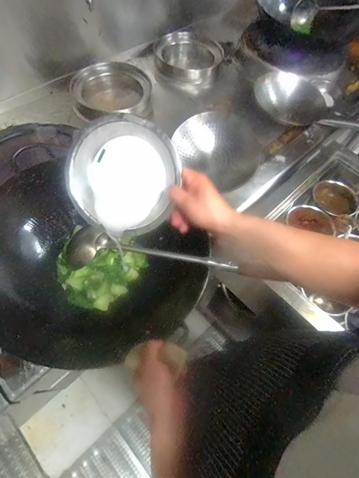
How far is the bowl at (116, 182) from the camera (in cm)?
46.6
